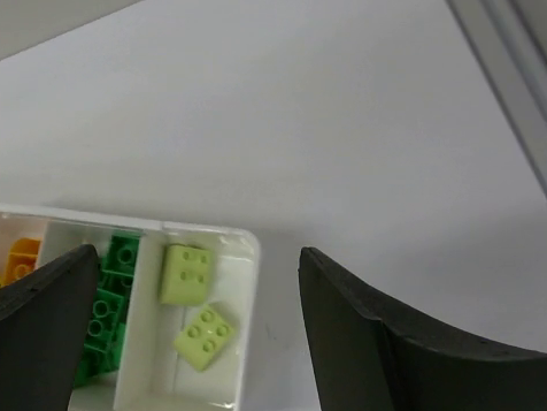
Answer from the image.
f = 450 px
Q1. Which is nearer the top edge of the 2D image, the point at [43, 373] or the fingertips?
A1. the fingertips

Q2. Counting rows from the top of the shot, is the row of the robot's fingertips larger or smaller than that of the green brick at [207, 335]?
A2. smaller

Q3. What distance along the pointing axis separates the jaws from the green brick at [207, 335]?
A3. about 2.6 in

